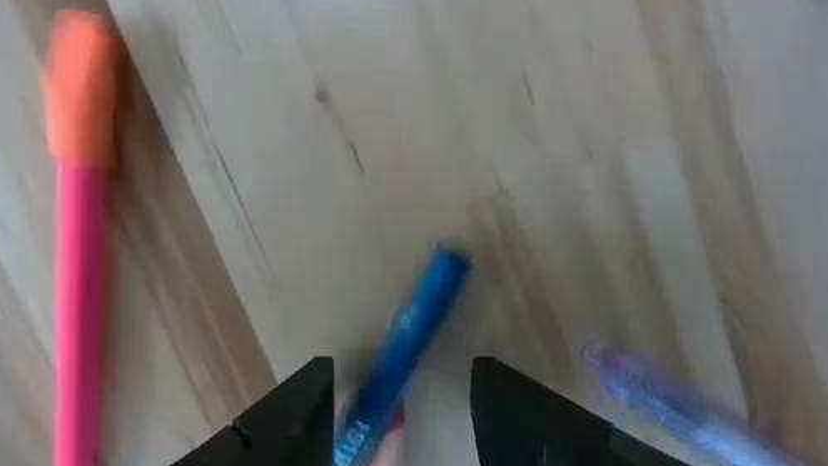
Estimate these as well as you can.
In the picture, would the salmon-pink stick at (x=82, y=54) be moved right or left to get to the blue pen at (x=419, y=316)?
1. left 2. right
2.
Which vertical image direction gets the gripper lined up with the blue pen at (x=419, y=316)?
1. up 2. down
1.
gripper needs to close in on the salmon-pink stick at (x=82, y=54) — up or down in the frame?
1. up 2. down
1.
